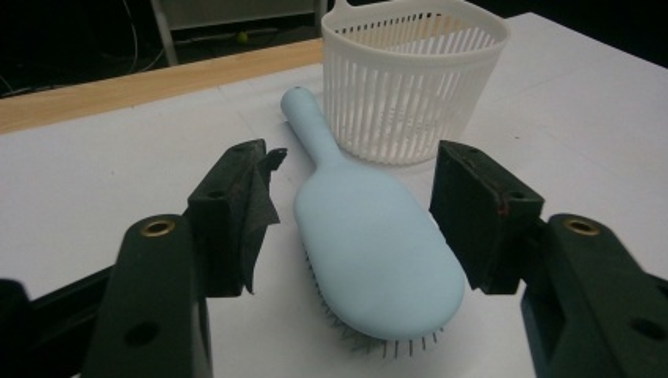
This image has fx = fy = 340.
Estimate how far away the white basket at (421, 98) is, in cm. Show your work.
Physical span ≈ 11.6 cm
Edges: (325, 81), (486, 81)
Span in the image = 486 - 325 = 161 px
Distance = focal length * physical span / span in the image = 340 * 11.6 / 161 = 24.5 cm
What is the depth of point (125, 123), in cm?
29.1
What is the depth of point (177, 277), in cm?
6.1
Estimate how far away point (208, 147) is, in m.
0.278
